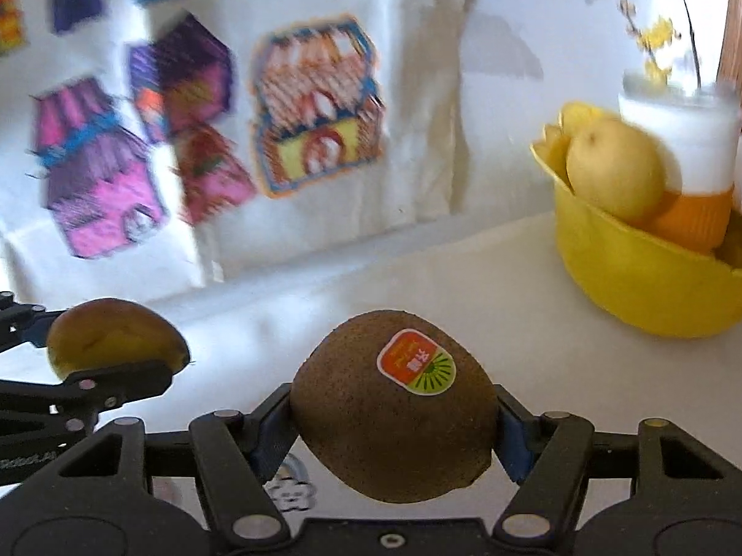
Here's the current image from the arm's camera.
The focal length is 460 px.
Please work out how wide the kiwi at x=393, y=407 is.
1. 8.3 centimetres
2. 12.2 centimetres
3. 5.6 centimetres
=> 3. 5.6 centimetres
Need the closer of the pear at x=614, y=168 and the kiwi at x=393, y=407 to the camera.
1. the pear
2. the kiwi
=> 2. the kiwi
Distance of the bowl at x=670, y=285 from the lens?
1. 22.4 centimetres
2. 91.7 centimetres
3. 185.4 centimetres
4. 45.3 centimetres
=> 1. 22.4 centimetres
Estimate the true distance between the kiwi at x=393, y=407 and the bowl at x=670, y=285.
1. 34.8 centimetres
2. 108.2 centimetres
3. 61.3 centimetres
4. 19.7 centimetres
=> 4. 19.7 centimetres
